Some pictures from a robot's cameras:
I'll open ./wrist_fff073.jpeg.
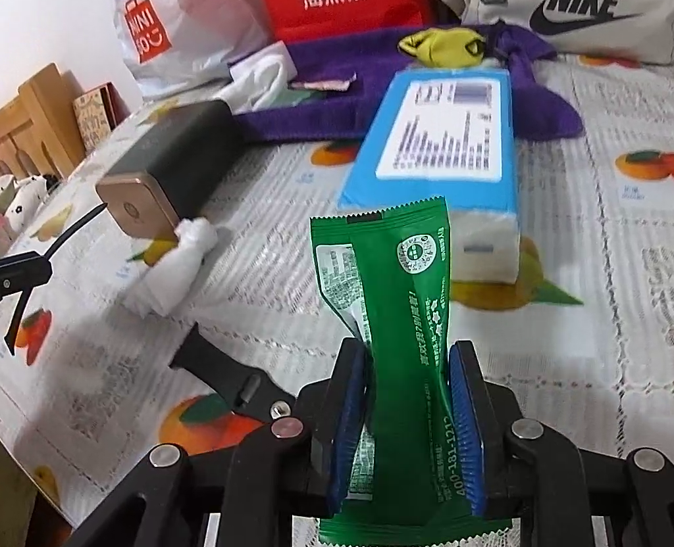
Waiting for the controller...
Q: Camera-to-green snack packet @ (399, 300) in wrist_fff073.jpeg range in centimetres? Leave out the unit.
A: 12.5
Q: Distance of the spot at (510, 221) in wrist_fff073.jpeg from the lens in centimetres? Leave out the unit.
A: 17.2
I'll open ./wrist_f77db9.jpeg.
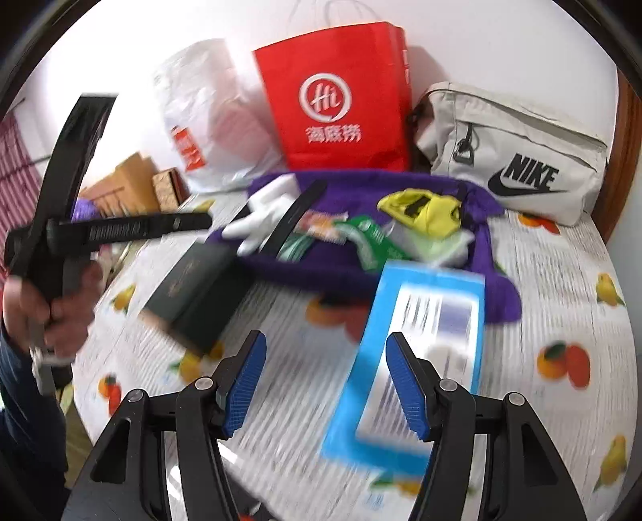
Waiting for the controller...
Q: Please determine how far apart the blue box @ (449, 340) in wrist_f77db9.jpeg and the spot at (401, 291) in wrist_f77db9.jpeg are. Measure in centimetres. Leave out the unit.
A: 5.3
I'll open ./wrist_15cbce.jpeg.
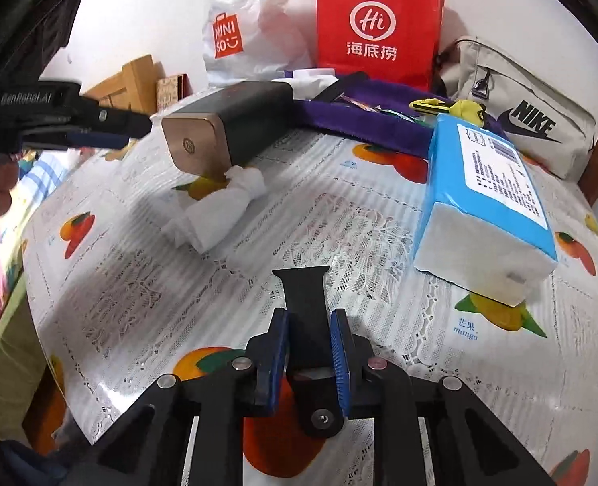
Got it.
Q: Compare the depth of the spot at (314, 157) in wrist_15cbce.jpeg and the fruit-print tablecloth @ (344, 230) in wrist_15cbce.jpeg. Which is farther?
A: spot at (314, 157) in wrist_15cbce.jpeg
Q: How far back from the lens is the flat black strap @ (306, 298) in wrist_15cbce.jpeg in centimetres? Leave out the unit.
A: 13.1
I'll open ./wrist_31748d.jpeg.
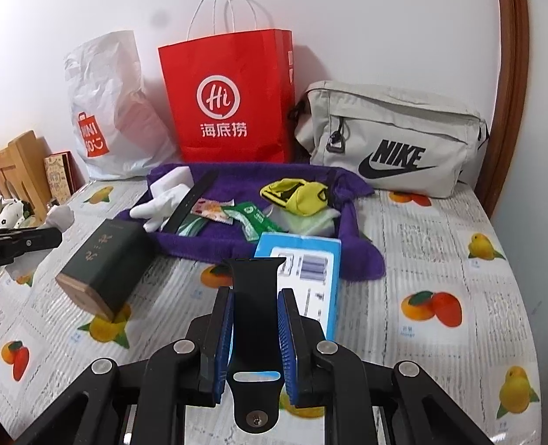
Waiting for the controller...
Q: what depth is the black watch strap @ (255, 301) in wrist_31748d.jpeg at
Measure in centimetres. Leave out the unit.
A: 11.7
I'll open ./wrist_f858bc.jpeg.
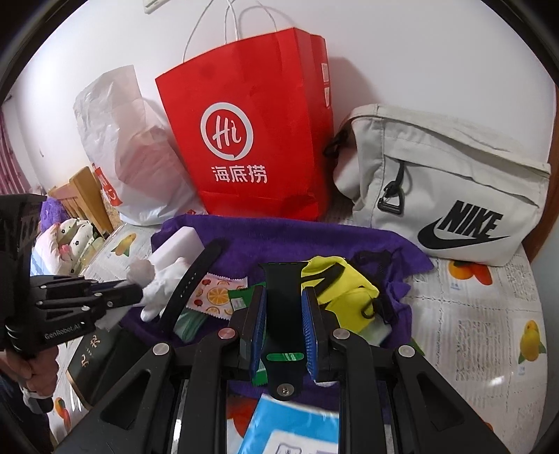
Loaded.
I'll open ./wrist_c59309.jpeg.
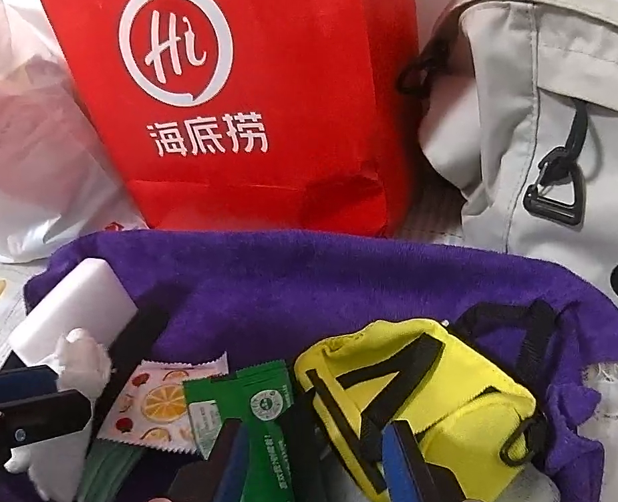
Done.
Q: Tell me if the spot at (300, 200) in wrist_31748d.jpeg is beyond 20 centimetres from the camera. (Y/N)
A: Y
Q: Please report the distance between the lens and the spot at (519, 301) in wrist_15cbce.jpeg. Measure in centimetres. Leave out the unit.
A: 11.2
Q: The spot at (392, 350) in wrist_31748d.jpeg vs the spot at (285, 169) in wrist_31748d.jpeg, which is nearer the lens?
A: spot at (392, 350) in wrist_31748d.jpeg
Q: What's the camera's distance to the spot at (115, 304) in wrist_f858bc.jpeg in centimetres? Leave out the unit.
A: 14.1
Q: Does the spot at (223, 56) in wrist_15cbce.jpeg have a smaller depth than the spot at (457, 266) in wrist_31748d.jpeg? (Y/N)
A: N
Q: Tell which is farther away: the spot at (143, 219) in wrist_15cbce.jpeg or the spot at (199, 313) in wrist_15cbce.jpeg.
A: spot at (143, 219) in wrist_15cbce.jpeg
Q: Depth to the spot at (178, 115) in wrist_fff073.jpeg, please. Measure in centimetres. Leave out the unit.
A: 33.6
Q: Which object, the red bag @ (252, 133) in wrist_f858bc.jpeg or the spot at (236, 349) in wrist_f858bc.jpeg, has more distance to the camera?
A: red bag @ (252, 133) in wrist_f858bc.jpeg
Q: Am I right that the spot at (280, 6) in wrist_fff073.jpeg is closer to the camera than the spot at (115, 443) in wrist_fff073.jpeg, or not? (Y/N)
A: N
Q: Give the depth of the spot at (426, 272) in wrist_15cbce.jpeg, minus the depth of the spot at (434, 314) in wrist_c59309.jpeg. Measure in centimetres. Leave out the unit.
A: -7.7
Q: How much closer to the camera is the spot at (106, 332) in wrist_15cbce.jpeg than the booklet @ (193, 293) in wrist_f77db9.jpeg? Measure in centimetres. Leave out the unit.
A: 10.4
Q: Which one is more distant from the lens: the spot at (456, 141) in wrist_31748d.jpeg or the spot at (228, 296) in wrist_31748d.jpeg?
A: spot at (456, 141) in wrist_31748d.jpeg
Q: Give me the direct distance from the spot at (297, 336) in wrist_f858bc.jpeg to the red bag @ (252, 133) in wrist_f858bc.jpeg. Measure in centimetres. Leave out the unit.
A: 23.1
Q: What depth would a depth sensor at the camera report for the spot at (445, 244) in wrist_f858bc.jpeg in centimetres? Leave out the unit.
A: 21.5
